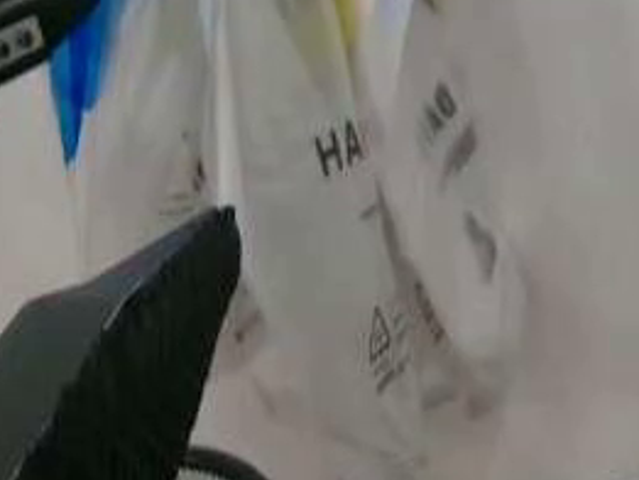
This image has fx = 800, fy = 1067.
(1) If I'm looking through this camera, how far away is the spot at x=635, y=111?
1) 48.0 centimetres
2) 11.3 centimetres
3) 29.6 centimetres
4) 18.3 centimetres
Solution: 1)
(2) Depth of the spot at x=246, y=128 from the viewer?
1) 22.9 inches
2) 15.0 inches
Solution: 2)
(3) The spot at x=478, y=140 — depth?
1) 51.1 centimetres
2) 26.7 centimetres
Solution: 1)
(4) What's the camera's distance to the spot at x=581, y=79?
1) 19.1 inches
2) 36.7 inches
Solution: 1)
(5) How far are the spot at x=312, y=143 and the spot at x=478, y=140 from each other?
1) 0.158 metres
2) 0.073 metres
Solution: 1)
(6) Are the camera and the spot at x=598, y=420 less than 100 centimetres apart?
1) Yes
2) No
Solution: 1)
